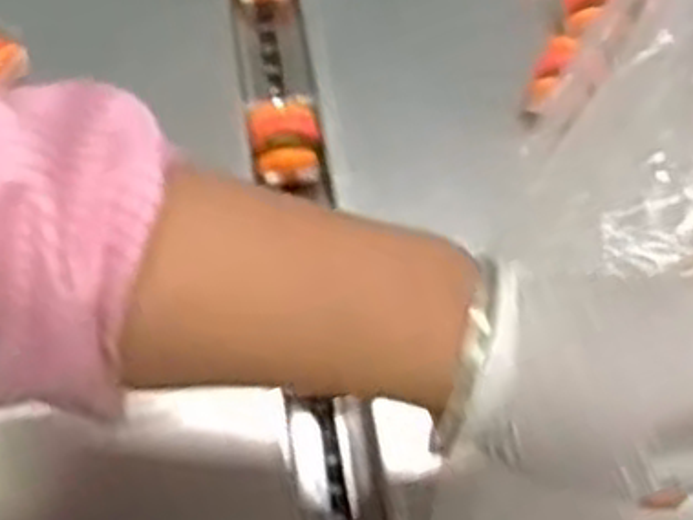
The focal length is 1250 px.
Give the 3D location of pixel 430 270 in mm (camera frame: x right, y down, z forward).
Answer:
(25, 3, 376)

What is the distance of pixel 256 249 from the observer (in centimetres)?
35.2

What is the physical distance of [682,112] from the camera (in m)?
0.51

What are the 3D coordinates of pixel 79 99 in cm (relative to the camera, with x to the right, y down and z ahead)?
(-7.9, -4.7, 36.6)

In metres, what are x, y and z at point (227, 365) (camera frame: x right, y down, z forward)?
(-0.035, 0.031, 0.376)

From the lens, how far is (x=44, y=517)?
0.60 metres

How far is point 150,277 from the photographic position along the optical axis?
0.35 metres

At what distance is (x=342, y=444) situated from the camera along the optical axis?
21.66 inches

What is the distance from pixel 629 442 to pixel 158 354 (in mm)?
142

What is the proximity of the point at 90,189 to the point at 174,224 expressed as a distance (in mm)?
25

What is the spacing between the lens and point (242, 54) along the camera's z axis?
0.63 m

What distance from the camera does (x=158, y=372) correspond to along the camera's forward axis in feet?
1.26

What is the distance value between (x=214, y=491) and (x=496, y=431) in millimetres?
257

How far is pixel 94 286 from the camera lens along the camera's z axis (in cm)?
33.7

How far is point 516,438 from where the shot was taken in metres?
0.38
